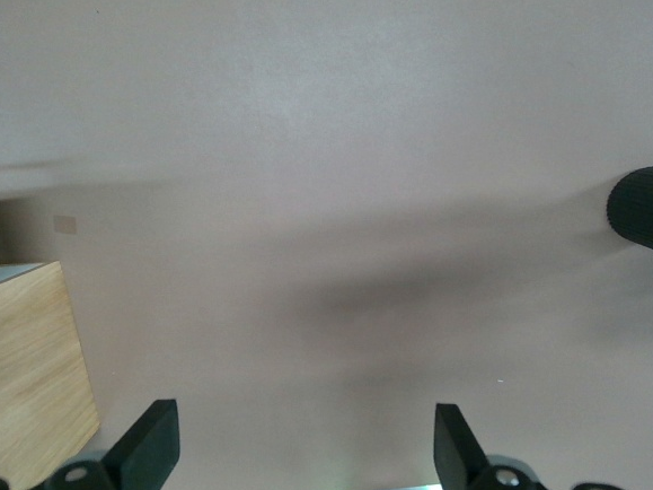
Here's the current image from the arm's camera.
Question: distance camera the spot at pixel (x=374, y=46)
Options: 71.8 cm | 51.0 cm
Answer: 51.0 cm

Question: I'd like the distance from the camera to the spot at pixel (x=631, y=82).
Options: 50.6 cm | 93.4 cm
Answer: 50.6 cm

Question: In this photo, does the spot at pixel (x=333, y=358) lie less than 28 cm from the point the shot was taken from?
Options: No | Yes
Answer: No

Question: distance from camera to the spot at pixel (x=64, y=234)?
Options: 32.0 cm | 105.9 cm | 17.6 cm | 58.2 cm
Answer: 58.2 cm

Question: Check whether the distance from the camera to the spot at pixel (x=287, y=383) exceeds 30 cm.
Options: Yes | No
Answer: Yes

